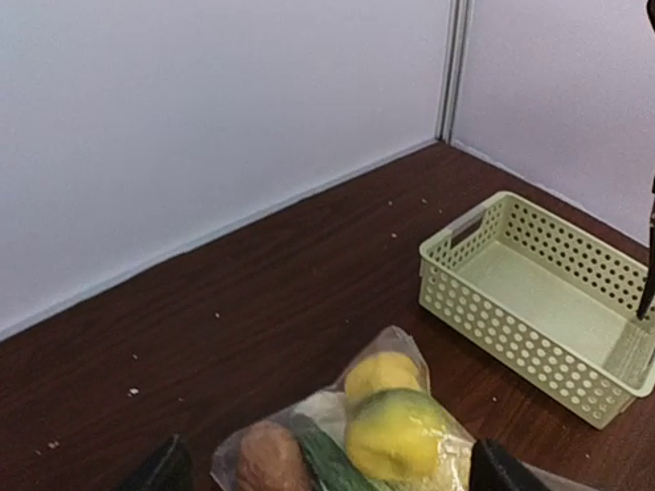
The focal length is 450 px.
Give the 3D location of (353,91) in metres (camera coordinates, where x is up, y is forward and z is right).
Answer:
(0.260, 0.723, 0.045)

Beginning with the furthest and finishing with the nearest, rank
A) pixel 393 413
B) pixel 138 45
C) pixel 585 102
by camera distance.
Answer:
1. pixel 585 102
2. pixel 138 45
3. pixel 393 413

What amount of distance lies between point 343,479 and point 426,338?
0.772 ft

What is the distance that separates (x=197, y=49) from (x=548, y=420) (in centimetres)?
59.4

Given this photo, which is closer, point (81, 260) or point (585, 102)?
point (81, 260)

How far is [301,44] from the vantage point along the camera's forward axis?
0.605 meters

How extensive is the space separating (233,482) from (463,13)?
2.863ft

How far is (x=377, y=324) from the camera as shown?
51.5 cm

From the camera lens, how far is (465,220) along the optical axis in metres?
0.536

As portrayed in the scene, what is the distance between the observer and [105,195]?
1.700 feet

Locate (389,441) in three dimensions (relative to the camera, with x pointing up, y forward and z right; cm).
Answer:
(-13.2, 27.9, 4.2)

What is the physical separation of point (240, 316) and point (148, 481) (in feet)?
1.502

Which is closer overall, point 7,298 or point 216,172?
point 7,298

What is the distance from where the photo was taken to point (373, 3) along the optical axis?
0.653 m

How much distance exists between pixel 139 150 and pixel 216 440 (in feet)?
1.181

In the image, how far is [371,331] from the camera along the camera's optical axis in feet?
1.662

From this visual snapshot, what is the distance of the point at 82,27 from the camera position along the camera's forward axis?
1.312ft

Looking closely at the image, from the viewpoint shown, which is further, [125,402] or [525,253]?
[525,253]

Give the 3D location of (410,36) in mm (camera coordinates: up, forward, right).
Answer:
(383, 746, 154)

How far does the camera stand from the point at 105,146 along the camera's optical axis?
490 mm

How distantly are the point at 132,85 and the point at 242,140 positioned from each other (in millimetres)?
189

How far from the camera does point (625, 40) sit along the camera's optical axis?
22.43 inches

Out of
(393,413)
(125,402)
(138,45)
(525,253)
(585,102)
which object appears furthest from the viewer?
(585,102)
